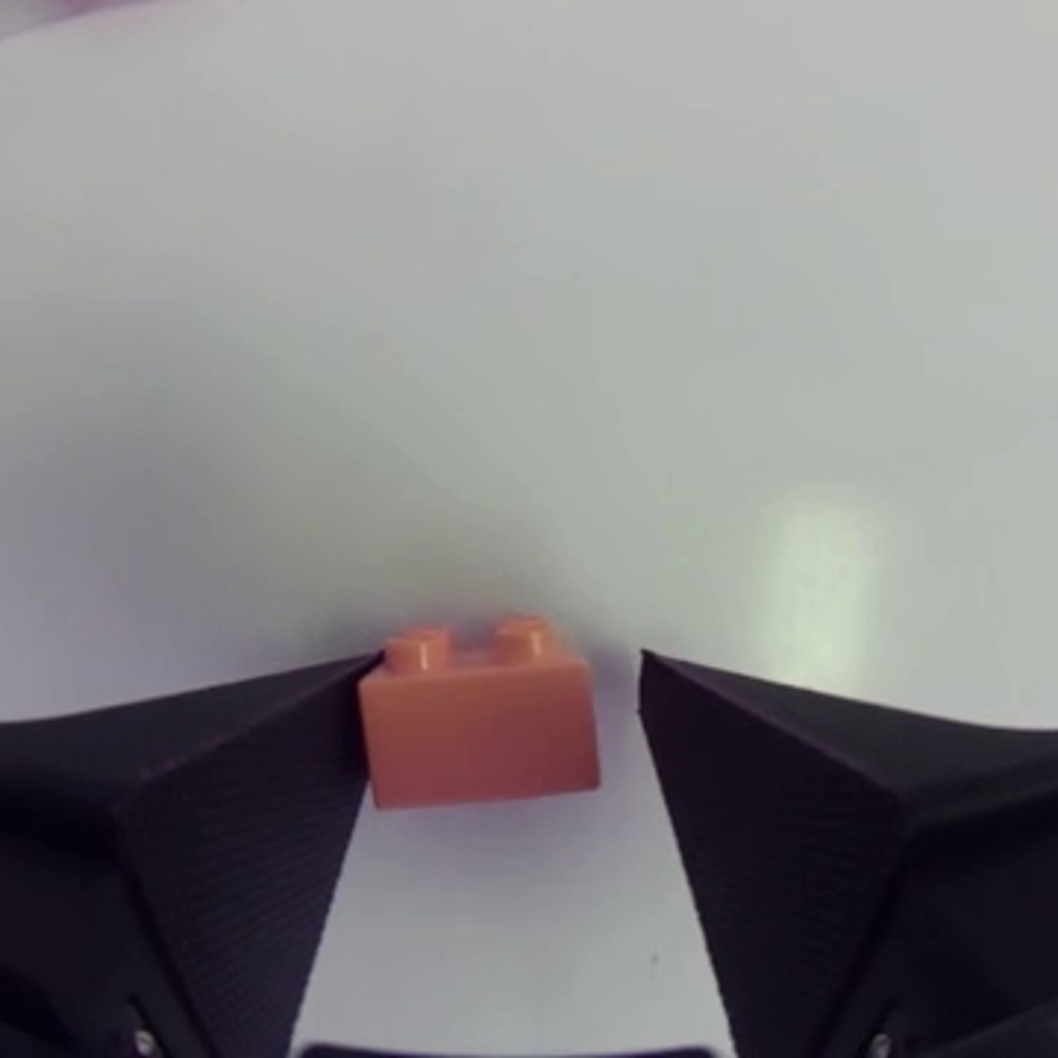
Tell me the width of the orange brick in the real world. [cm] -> The estimated width of the orange brick is 3.6 cm.
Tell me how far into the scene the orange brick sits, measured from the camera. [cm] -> The image puts the orange brick at a depth of 9.8 cm.
